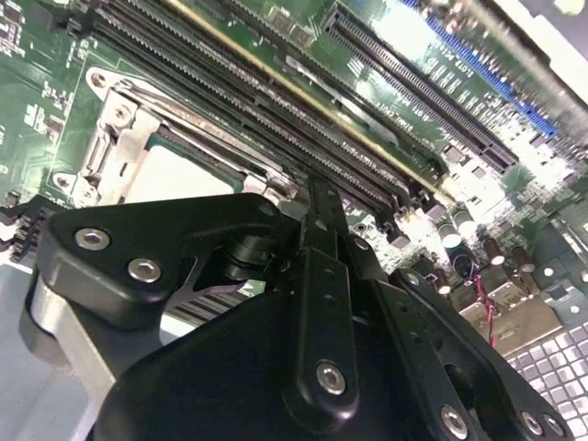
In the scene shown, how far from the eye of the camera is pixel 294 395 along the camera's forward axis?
6.0cm

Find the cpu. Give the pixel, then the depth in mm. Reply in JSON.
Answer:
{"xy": [175, 175], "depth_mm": 156}

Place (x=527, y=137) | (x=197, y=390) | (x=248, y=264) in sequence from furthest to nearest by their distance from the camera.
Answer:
(x=527, y=137) → (x=248, y=264) → (x=197, y=390)

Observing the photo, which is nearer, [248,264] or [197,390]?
[197,390]

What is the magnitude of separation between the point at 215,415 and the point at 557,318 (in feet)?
0.554

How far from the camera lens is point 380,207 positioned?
164mm

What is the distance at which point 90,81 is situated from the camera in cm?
13.9

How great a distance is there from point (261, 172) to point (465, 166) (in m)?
0.087

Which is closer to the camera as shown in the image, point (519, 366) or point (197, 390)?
point (197, 390)

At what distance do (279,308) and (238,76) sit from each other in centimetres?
9.1

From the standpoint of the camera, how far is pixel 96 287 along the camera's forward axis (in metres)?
0.066

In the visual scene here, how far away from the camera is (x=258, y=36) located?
126mm

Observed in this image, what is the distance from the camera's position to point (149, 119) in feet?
0.469

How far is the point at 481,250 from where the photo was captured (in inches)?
7.00

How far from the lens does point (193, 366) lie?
6.2 centimetres

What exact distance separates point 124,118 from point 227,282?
84 millimetres

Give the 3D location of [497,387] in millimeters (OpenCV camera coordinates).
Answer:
(47, 39, 83)

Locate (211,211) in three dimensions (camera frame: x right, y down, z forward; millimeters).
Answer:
(-22, -2, 99)
